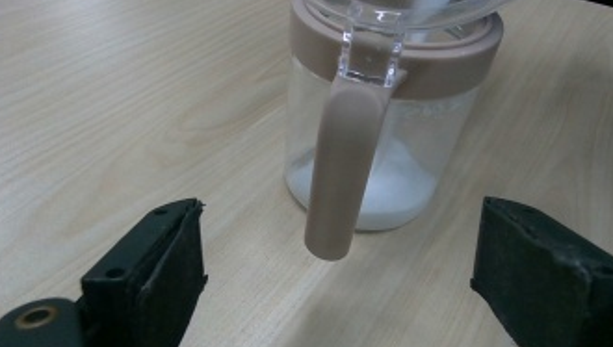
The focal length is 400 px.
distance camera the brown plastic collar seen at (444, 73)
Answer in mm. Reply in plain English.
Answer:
Roughly 134 millimetres.
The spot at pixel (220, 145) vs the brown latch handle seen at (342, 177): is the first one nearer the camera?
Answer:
No
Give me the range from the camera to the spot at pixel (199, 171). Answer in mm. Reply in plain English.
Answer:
About 216 millimetres.
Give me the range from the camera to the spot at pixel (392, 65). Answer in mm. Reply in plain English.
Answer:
Maybe 120 millimetres.
